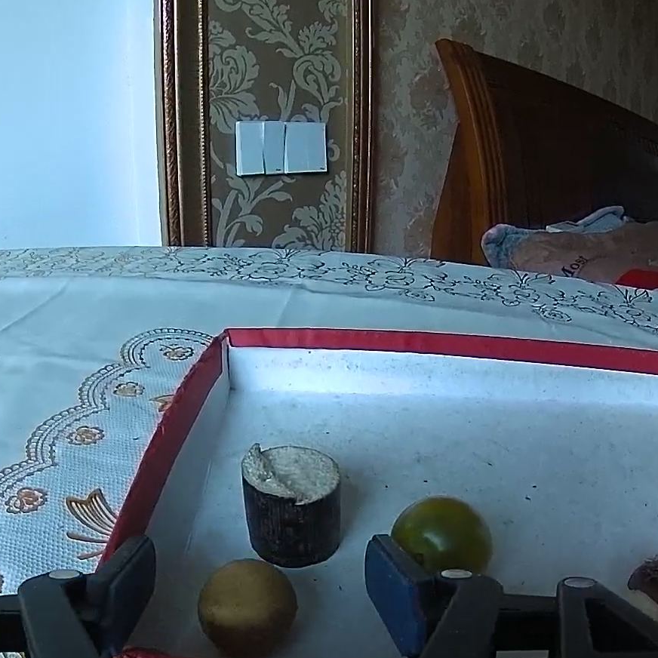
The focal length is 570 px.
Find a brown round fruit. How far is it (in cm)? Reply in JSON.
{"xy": [247, 607], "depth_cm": 15.0}
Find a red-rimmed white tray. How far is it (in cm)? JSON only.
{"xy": [185, 400], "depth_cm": 23.4}
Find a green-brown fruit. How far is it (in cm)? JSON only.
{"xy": [443, 533], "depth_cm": 16.7}
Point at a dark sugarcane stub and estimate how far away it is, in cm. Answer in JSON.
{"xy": [292, 505], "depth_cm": 17.8}
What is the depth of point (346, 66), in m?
0.858
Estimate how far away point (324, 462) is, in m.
0.198
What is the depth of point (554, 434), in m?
0.261
